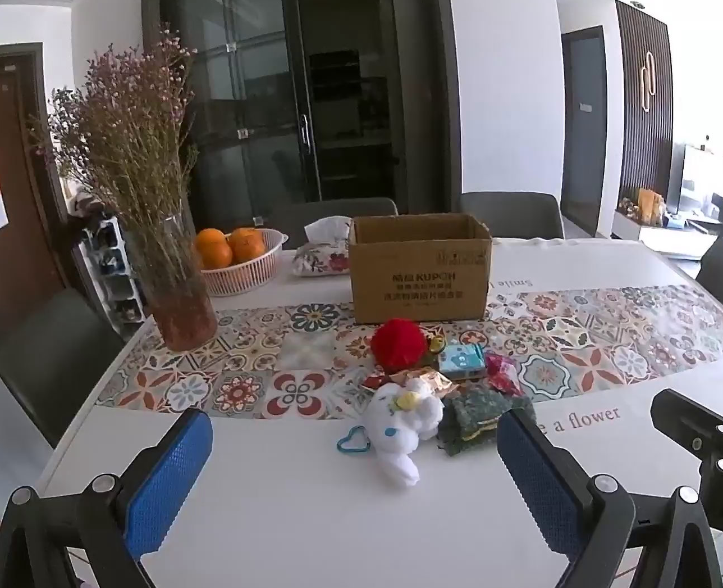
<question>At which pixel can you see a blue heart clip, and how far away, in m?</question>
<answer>(353, 440), 0.399 m</answer>
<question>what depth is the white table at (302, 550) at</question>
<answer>0.275 m.</answer>
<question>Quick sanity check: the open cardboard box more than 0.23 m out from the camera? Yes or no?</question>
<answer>Yes.</answer>
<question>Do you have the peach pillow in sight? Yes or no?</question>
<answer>No.</answer>
